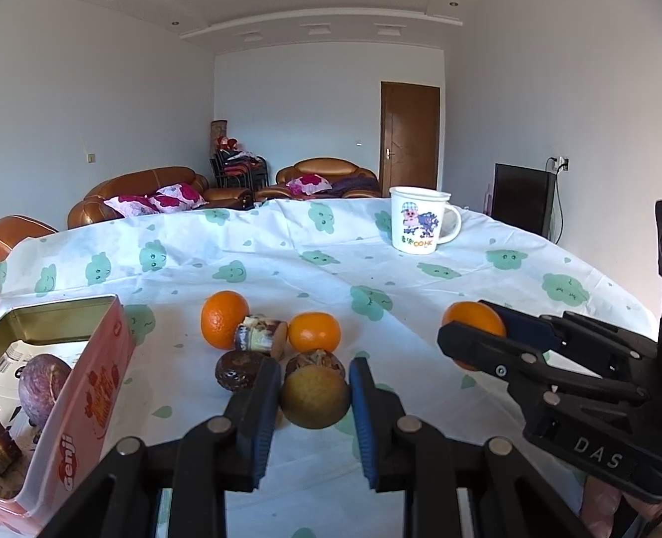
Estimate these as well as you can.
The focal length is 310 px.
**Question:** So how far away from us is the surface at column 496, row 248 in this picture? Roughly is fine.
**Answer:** It's 0.4 m away.

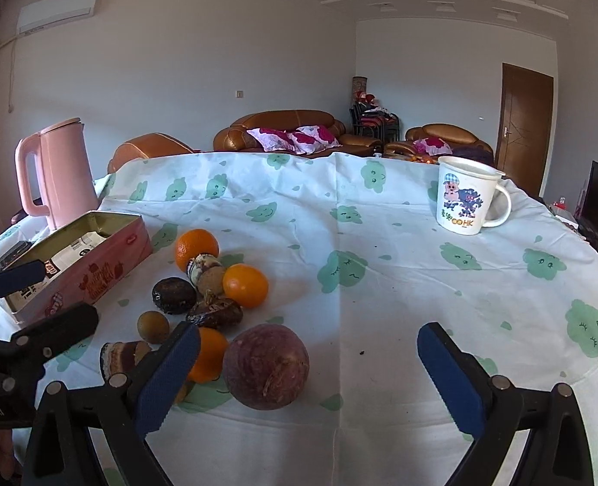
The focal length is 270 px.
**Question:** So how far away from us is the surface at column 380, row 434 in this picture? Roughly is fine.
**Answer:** It's 0.1 m away.

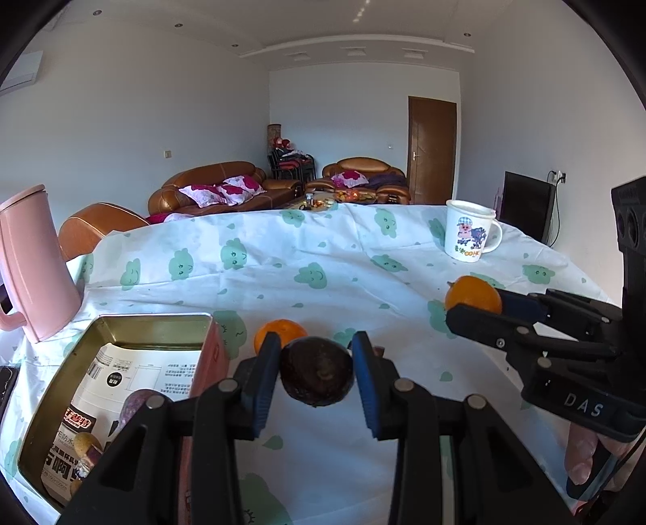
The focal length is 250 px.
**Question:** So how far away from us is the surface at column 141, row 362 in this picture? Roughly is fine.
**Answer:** It's 0.2 m away.

